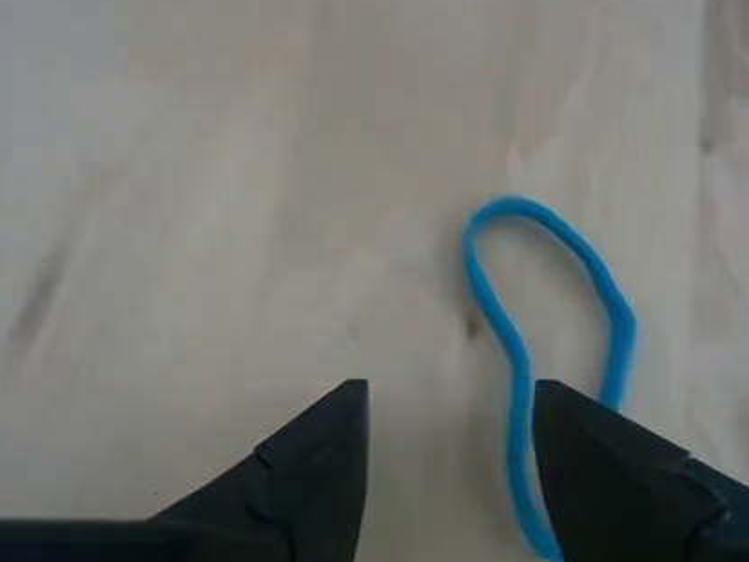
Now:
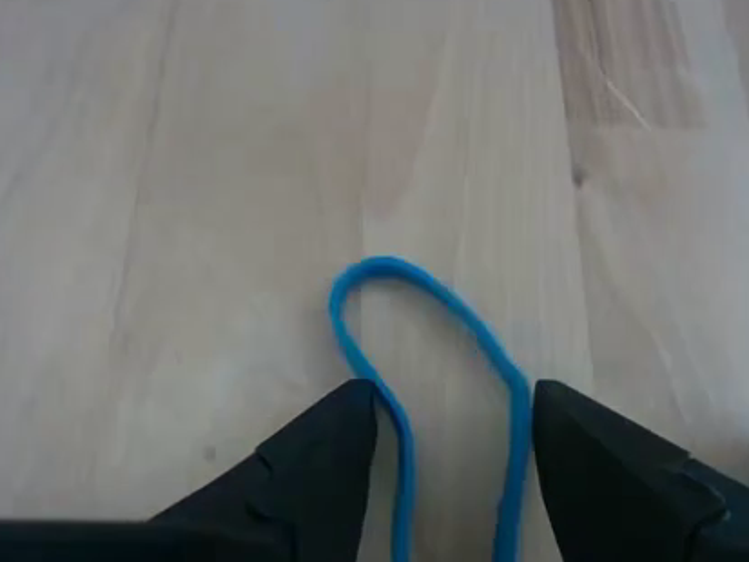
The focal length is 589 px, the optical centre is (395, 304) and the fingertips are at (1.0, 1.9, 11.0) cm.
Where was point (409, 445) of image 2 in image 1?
[525, 367]
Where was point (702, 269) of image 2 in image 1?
out of view
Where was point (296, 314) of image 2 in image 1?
[437, 231]
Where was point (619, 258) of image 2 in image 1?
[728, 222]
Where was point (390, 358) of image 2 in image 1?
[514, 279]
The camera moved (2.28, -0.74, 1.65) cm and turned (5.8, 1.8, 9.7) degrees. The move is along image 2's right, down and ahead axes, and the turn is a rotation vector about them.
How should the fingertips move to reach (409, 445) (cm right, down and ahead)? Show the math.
In image 1: (525, 367)
Lens distortion: small
With the camera's turn undone = (525, 367) rotated by (-5.8, -1.8, -9.7) degrees = (521, 406)
Shift in x = 521 - 409 = 112 px
Pixels from centre = 521 - 395 = 126 px
Depth = (focal length * move right - pixels from centre * move ahead) / shift = (589 * 2.28 - 126 * 1.65) / 112 = (1342.92 - 207.9) / 112 = 1135.02 / 112 = 10.1 cm
Right of the camera = (x - centre x) * depth / focal length = (409 - 395) * 10.1 / 589 = 0.2 cm
Down from the camera = (y - centre y) * depth / focal length = (445 - 304) * 10.1 / 589 = 2.4 cm
From the fingertips = (right, down, depth) - fingertips = (0.2, 2.4, 10.1) - (1.0, 1.9, 11.0) = (-0.8, 0.5, -0.9) cm
Between the fingers? yes
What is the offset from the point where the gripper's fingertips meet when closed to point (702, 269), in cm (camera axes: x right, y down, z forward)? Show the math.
In image 1: out of view, so can't triangulate
Depth ≈ 12.3 cm
Right of the camera = (x - centre x) * depth / focal length = (702 - 395) * 12.3 / 589 = 6.4 cm
Down from the camera = (y - centre y) * depth / focal length = (269 - 304) * 12.3 / 589 = -0.7 cm
From the fingertips = (right, down, depth) - fingertips = (6.4, -0.7, 12.3) - (1.0, 1.9, 11.0) = (5.4, -2.6, 1.3) cm
Between the fingers? no
